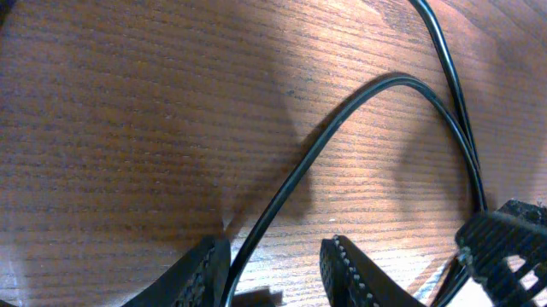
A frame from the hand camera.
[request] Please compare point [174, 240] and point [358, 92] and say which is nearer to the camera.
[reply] point [174, 240]
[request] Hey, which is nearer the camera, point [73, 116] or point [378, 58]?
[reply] point [73, 116]
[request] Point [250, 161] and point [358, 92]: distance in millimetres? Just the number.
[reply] 53
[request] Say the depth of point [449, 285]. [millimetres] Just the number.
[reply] 157
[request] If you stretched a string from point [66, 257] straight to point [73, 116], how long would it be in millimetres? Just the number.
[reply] 41
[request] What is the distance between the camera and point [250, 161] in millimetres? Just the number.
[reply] 99
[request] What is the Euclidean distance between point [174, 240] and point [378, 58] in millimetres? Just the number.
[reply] 105
